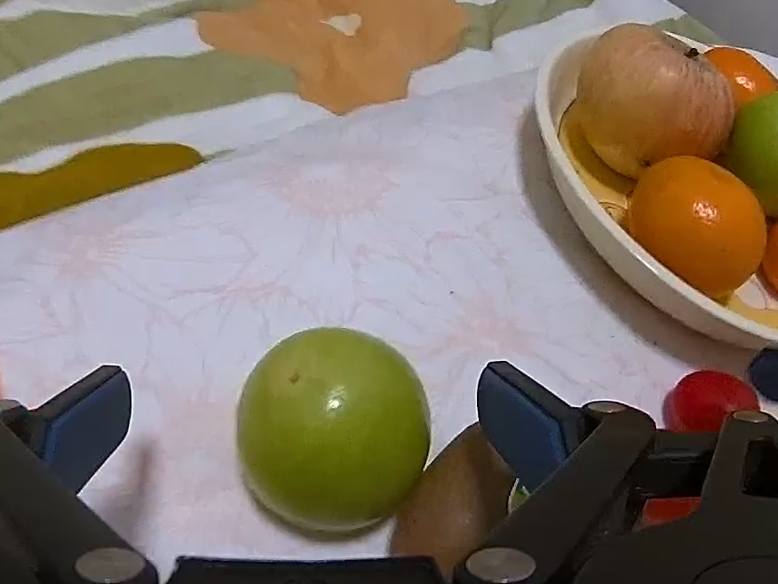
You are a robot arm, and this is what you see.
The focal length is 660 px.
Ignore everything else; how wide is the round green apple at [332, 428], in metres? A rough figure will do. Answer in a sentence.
The real-world width of the round green apple at [332, 428] is close to 0.05 metres.

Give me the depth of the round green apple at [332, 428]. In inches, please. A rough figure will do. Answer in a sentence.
In this image, the depth of the round green apple at [332, 428] is roughly 6 inches.

